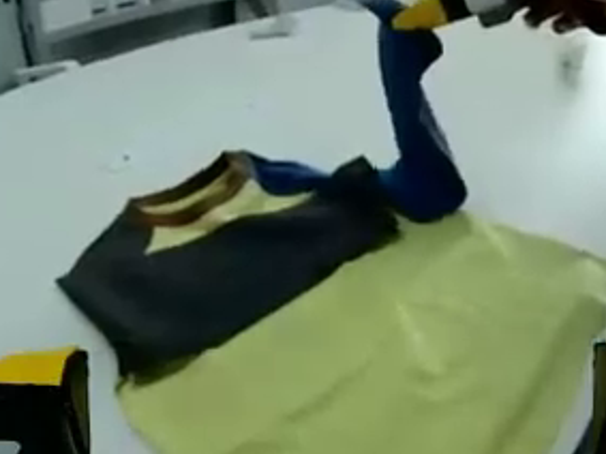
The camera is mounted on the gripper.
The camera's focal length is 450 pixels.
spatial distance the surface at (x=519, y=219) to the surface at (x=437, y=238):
96 millimeters
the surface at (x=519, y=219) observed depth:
429 millimeters
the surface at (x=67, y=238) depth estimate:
444 millimeters
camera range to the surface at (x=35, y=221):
470 millimeters
